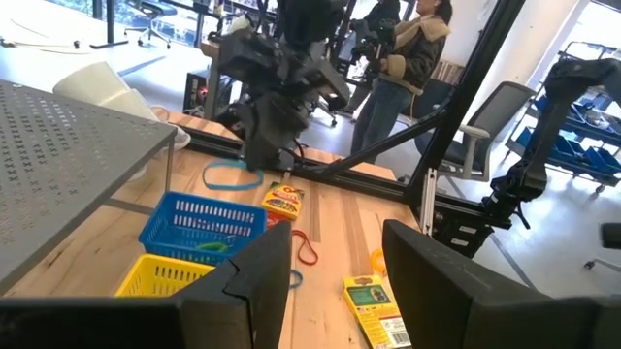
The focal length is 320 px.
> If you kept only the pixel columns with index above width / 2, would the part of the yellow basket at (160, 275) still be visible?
no
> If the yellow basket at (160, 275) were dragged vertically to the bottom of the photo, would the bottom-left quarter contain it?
yes
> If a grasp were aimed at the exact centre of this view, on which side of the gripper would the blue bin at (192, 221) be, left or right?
left
